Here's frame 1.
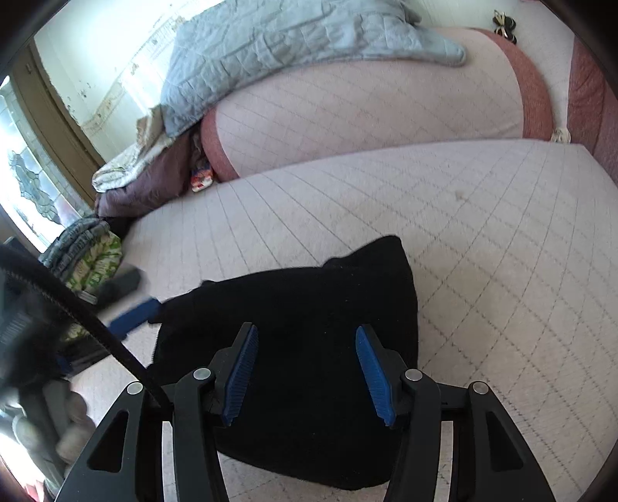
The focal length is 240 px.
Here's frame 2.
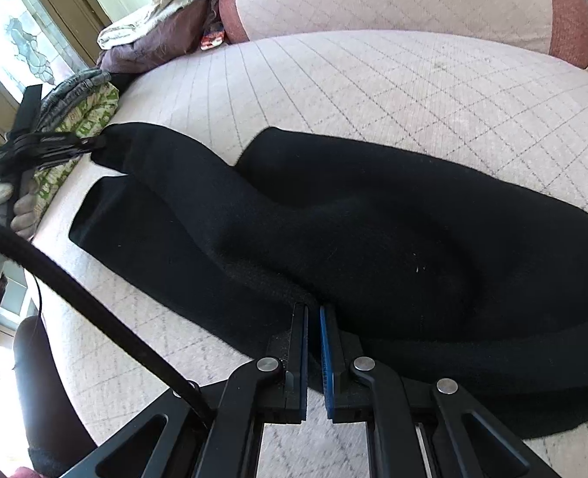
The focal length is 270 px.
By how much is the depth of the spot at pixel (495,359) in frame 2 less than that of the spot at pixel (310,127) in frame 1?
11.8in
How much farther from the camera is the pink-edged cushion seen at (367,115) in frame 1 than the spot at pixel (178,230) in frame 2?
5.5in
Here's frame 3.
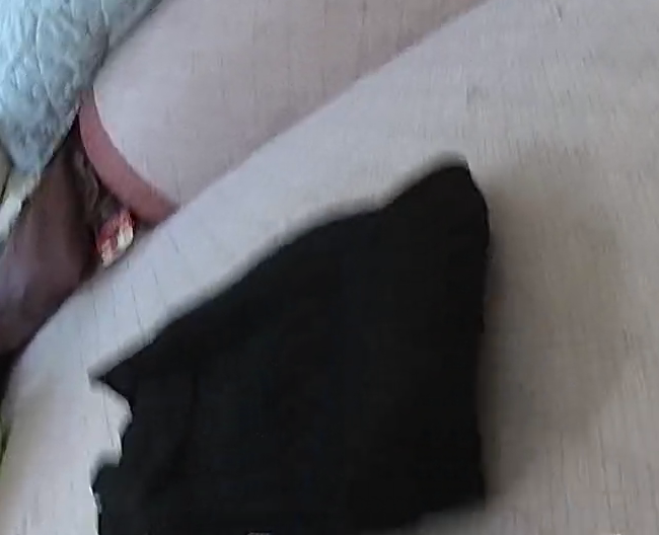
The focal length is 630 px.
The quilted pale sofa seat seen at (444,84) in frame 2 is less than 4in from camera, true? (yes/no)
No
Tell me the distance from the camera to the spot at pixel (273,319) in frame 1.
Roughly 5.9in
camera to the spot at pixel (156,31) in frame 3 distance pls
Roughly 24.6in
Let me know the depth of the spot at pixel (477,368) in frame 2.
Roughly 3.6in
